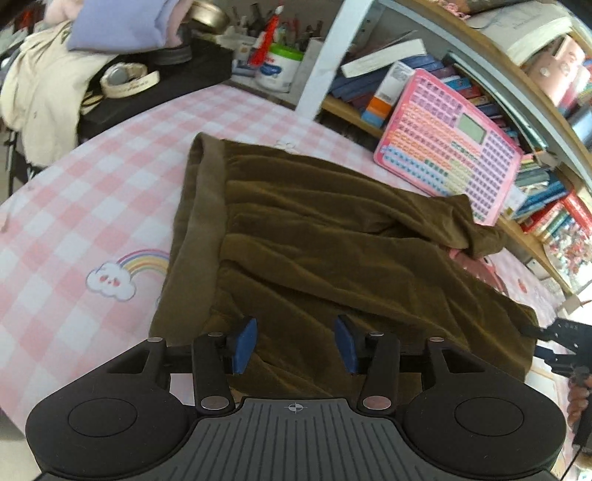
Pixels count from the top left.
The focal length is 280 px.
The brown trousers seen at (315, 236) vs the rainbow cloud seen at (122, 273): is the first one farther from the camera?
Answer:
Yes
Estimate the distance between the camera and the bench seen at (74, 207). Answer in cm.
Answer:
Approximately 18.9 cm
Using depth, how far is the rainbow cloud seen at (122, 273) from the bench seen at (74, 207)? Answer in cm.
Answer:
Approximately 9.4 cm
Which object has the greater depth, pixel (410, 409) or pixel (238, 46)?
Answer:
Pixel (238, 46)
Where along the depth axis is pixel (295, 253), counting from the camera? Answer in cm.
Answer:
Approximately 21.5 cm
